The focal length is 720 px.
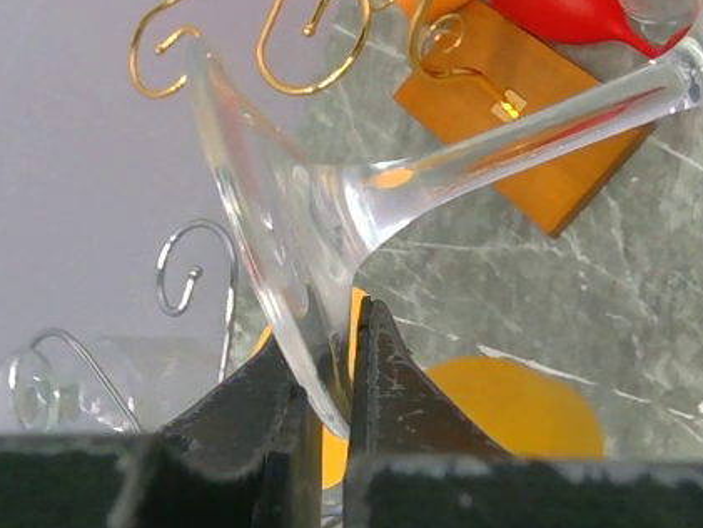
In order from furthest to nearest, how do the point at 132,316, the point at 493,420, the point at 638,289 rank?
the point at 132,316 → the point at 638,289 → the point at 493,420

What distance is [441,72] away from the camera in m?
0.644

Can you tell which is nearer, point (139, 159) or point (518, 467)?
point (518, 467)

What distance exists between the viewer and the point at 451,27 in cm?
65.9

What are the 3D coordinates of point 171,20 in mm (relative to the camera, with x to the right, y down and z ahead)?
(-157, -212, 623)

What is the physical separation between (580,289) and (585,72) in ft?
0.586

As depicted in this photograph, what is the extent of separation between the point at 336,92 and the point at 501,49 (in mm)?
190

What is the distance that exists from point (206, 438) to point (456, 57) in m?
0.617

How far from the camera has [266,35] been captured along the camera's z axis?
25.49 inches

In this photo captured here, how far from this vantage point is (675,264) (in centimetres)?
52.8

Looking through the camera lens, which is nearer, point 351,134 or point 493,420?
point 493,420

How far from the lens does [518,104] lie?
604 millimetres

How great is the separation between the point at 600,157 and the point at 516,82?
0.105m

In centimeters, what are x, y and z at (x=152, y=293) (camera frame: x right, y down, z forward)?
(-18.4, 2.6, 68.2)

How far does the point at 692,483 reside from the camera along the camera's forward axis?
0.033 meters

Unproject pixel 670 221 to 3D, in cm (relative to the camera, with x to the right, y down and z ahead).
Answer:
(24.2, -3.2, 53.6)

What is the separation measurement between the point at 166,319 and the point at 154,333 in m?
0.016

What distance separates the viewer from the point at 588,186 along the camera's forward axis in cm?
55.7

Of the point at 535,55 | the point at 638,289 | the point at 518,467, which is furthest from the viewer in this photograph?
the point at 535,55

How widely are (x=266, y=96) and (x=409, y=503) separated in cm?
72.5

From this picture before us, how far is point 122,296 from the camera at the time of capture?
2.156 feet

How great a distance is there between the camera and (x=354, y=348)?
114mm

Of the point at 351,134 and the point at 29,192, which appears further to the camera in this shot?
the point at 351,134
